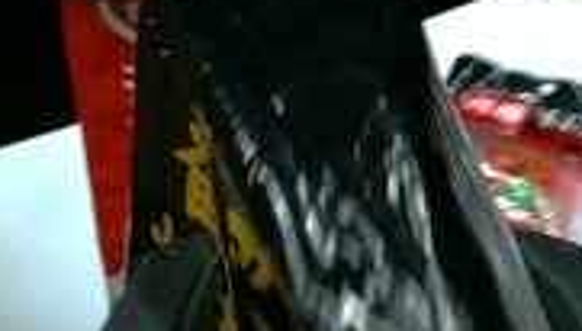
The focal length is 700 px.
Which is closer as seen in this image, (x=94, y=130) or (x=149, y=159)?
(x=149, y=159)

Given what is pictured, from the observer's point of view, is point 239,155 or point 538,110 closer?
point 239,155

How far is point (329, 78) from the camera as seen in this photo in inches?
4.06

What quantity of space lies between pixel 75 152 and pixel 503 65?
0.935 feet

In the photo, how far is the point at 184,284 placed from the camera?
0.085 meters

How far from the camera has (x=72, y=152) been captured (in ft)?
1.504

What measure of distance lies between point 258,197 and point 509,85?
0.364 meters

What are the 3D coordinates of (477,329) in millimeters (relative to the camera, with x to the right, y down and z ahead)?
(20, 18, 75)

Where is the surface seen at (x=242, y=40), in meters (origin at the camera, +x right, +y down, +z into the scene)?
(-0.007, -0.018, 0.106)

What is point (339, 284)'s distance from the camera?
8.6 centimetres

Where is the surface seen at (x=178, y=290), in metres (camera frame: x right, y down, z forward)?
(-0.014, 0.015, 0.084)

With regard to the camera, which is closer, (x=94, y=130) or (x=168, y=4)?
(x=168, y=4)

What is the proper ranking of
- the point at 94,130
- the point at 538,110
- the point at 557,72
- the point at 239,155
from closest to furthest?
1. the point at 239,155
2. the point at 94,130
3. the point at 538,110
4. the point at 557,72

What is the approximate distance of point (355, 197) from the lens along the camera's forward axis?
0.093 metres

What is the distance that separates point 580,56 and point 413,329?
0.426 m

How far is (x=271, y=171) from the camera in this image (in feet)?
0.305

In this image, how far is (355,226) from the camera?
0.298 feet

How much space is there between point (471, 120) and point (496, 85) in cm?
4.1

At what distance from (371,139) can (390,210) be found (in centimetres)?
1.1

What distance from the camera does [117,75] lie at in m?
0.159

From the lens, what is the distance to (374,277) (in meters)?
0.088

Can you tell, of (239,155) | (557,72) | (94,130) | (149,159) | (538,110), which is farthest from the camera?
(557,72)

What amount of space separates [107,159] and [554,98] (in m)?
0.316
